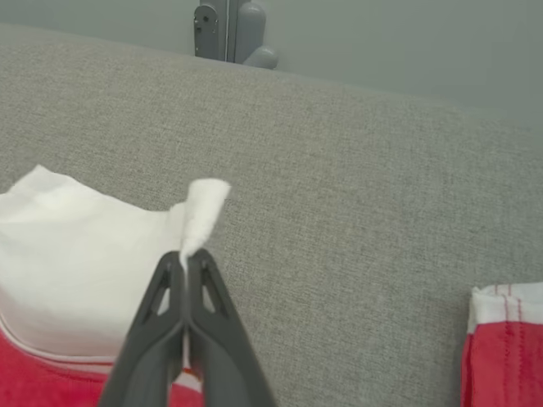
1. Estimate how far pixel 378,405 lies from pixel 455,278 in the physical scene.
~3.3 inches
2. Verify: pixel 455,278 has smaller depth from the camera than pixel 333,31.
yes
3. Is the separation between pixel 378,405 and the camera under 20 inches?
yes
4. From the camera's viewpoint, is pixel 484,76 closer in than pixel 509,273?
no
